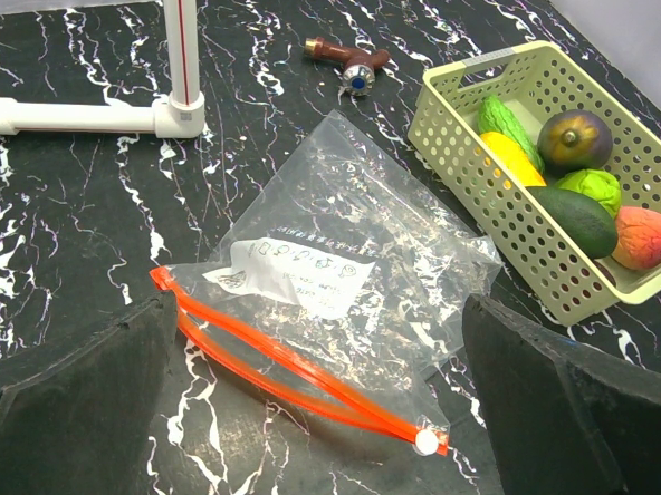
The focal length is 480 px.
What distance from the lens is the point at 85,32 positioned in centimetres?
55.3

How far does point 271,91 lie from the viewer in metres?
0.560

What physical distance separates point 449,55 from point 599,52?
0.271 meters

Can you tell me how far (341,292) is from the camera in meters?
0.327

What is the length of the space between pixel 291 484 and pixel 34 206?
0.323 meters

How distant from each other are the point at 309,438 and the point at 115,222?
0.253 meters

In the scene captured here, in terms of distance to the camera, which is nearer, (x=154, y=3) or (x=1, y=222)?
(x=1, y=222)

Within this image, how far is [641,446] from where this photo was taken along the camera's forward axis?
0.067m

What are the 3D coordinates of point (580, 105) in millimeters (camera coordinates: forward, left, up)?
(570, -296, 169)

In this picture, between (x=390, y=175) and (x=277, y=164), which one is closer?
(x=390, y=175)

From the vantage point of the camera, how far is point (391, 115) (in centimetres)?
57.8

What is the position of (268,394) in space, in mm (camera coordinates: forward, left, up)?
(378, 49, -115)

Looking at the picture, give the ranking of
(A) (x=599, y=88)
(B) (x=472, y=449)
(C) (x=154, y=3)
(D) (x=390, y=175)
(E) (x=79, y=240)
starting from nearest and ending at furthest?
(B) (x=472, y=449), (E) (x=79, y=240), (D) (x=390, y=175), (A) (x=599, y=88), (C) (x=154, y=3)

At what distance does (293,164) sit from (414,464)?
0.928 ft

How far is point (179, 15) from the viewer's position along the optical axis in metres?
0.379

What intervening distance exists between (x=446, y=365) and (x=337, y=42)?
43.8cm

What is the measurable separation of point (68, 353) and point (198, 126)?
16.74 inches

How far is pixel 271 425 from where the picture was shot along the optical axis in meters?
0.366

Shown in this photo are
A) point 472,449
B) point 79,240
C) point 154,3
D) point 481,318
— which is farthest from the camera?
point 154,3

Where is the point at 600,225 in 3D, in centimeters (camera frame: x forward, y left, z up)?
(42.2, -23.6, 1.9)

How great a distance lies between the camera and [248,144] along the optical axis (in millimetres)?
511

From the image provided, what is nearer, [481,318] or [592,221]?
[481,318]

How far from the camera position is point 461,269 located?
1.474 feet
